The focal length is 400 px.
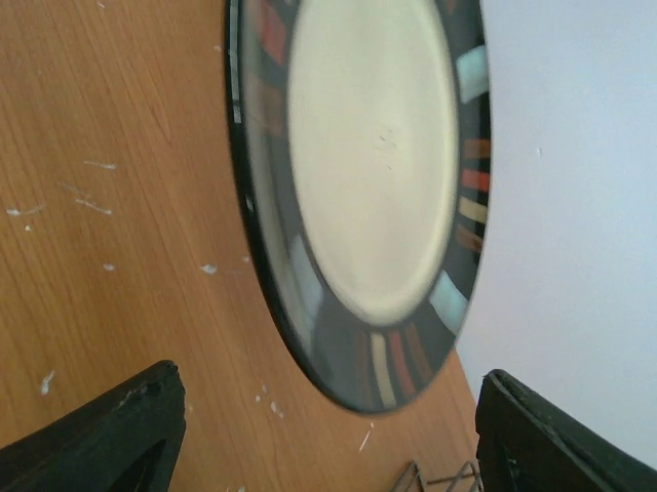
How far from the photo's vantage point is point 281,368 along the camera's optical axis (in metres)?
0.317

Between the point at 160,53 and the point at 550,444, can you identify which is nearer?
the point at 550,444

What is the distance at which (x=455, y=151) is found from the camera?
0.238 meters

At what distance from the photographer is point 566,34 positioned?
47.2 centimetres

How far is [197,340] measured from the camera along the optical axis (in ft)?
0.877

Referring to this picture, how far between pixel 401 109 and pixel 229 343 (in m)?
0.196

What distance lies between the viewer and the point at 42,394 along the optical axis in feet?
0.632

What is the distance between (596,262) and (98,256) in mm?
533

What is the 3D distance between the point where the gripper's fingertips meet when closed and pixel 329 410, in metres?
0.273

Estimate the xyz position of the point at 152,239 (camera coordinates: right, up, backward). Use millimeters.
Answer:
(-116, 3, -264)

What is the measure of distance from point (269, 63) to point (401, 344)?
0.124 metres

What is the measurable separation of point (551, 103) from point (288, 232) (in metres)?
0.504

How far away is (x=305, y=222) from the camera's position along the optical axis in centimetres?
12.8

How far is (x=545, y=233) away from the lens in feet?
1.694

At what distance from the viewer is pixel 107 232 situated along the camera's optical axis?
0.793ft

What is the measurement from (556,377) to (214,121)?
53.2cm

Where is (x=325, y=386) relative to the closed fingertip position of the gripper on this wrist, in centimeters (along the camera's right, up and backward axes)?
(-0.2, -0.8, -1.9)

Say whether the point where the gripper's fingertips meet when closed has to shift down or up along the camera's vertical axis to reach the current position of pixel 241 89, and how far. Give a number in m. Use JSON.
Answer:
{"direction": "up", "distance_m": 0.068}

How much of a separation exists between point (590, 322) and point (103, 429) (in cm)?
58.0

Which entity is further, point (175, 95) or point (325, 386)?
point (175, 95)

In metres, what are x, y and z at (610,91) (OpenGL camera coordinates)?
(0.325, 0.176, -0.457)

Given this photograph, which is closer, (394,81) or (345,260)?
(345,260)

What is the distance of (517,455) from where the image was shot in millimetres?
77

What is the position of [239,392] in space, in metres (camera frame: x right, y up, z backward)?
(-0.062, -0.104, -0.281)

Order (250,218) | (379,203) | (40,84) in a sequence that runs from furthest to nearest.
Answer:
(40,84) > (379,203) > (250,218)

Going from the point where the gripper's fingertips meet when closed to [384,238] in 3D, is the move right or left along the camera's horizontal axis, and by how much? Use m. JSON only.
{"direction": "right", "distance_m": 0.023}

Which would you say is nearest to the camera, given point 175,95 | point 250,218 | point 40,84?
point 250,218
